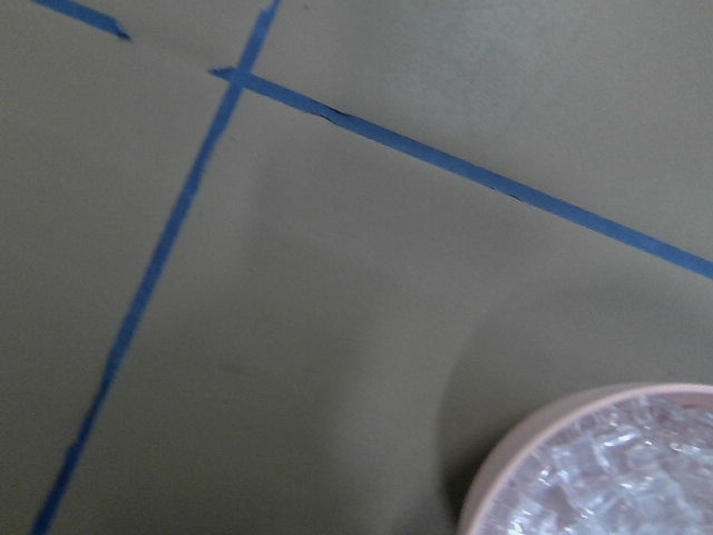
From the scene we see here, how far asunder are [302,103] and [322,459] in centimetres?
22.6

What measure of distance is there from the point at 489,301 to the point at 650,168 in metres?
0.133

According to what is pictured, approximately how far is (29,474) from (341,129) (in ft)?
0.964

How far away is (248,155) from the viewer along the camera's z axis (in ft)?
1.070

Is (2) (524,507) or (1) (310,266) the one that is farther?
(1) (310,266)

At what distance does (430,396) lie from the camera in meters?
0.327

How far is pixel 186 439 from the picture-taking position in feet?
1.067

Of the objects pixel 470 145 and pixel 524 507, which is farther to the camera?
pixel 470 145

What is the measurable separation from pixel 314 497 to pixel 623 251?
9.88 inches

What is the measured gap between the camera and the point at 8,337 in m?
0.324

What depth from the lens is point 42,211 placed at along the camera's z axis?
325 millimetres

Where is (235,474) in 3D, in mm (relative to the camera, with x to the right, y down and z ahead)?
(-77, 132, 325)

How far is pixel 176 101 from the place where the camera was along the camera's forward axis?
0.326 m

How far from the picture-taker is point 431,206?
1.074ft

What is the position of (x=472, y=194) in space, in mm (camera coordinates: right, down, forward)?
(73, -45, 328)

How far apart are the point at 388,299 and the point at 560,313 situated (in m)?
0.110

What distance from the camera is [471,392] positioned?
327 millimetres

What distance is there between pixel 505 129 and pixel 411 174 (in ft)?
0.217

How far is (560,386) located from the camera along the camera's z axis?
12.90 inches

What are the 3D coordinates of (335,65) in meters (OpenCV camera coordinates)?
(-0.014, -0.127, 0.327)
